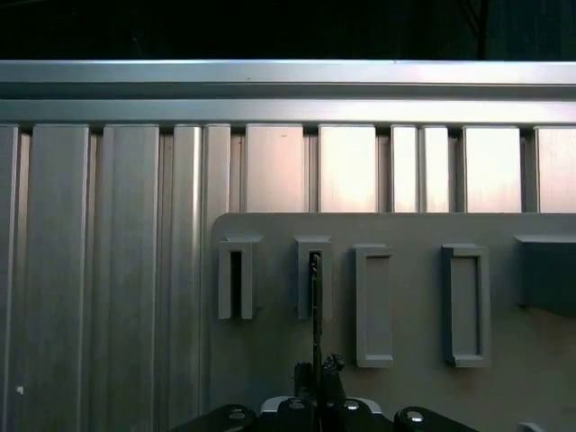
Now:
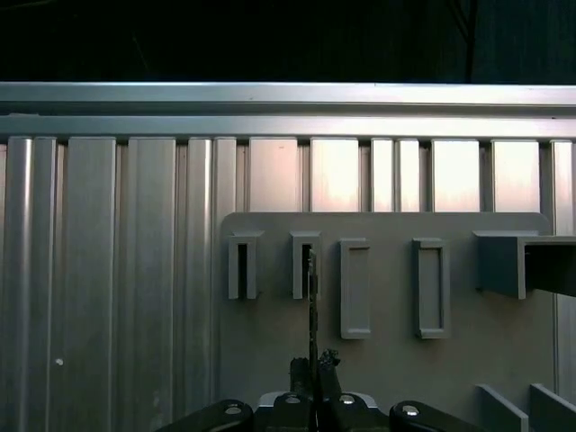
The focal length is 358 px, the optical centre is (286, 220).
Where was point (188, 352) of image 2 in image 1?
[172, 380]
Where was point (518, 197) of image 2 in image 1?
[568, 195]
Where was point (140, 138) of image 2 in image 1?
[118, 125]
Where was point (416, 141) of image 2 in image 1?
[444, 129]
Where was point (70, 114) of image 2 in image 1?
[37, 99]
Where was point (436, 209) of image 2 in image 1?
[469, 209]
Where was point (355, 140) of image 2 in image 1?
[372, 128]
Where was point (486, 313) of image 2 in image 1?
[532, 335]
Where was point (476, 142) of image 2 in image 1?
[516, 129]
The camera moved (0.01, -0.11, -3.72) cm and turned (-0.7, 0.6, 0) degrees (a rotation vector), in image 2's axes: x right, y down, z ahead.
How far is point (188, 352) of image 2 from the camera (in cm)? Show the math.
Match in image 1: (172, 380)
Lens distortion: small
Corrected for the turn = (172, 380) rotated by (0.7, -0.6, 0) degrees = (168, 375)
Parallax in y = 375 - 352 = 23 px
Pixels from centre = 375 - 220 = 155 px
Depth = (focal length × move down - pixels from centre × move ahead) / parallax = (358 × (-0.11) - 155 × (-3.72)) / 23 = (-39.38 - (-576.6)) / 23 = 537.22 / 23 = 23.4 cm
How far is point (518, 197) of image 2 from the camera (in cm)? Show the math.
Match in image 1: (568, 195)
Lens distortion: small
Corrected for the turn = (568, 195) rotated by (0.7, -0.6, 0) degrees = (562, 191)
Parallax in x = 562 - 518 = 44 px
Pixels from centre = 562 - 286 = 276 px
Depth = (focal length × move right - pixels from centre × move ahead) / parallax = (358 × 0.01 - 276 × (-3.72)) / 44 = (3.58 - (-1026.72)) / 44 = 1030.3 / 44 = 23.4 cm
